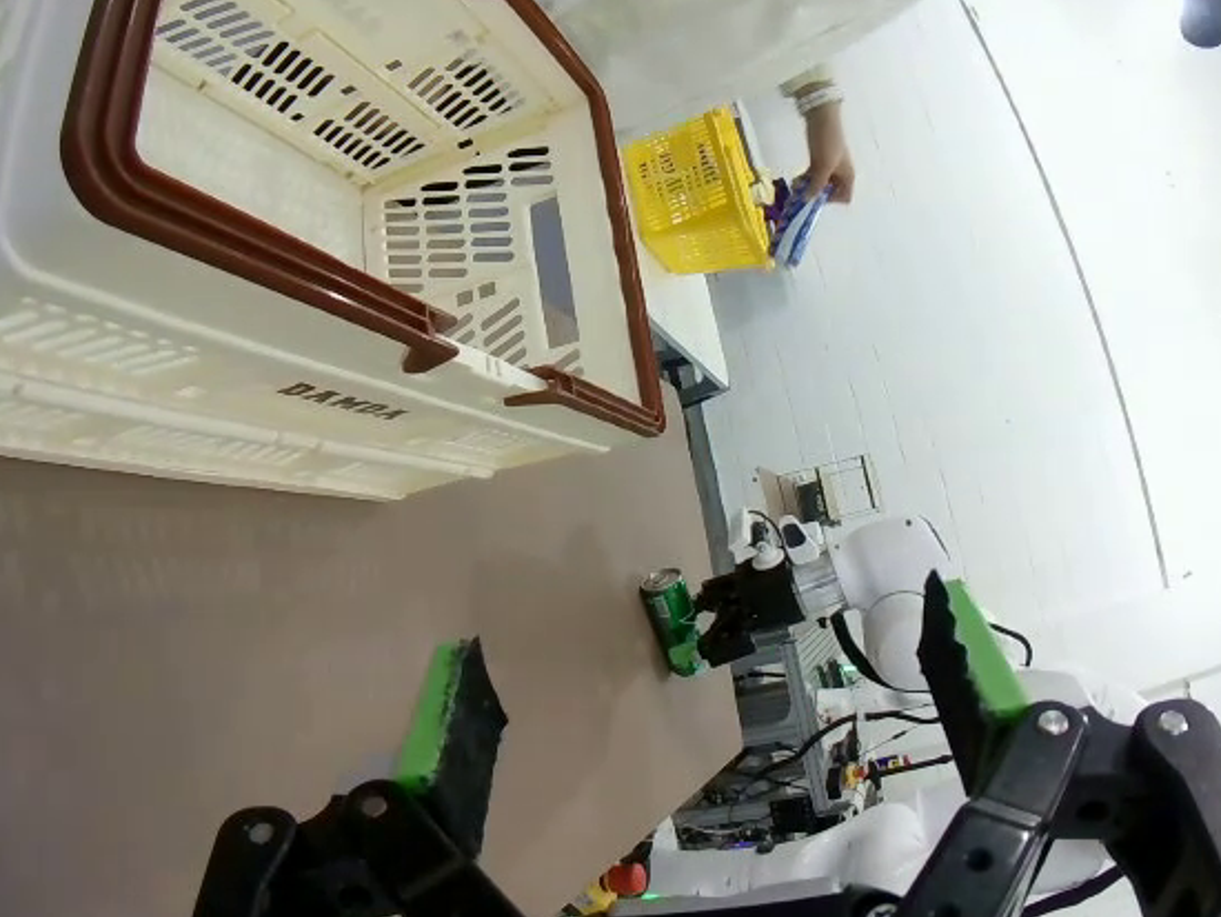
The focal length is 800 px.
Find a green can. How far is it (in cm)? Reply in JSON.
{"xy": [667, 598], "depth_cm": 94.6}
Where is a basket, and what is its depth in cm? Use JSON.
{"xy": [702, 225], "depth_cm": 135.2}
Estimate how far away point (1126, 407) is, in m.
4.172
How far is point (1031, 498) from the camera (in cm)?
434.8
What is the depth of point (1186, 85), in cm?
410.6
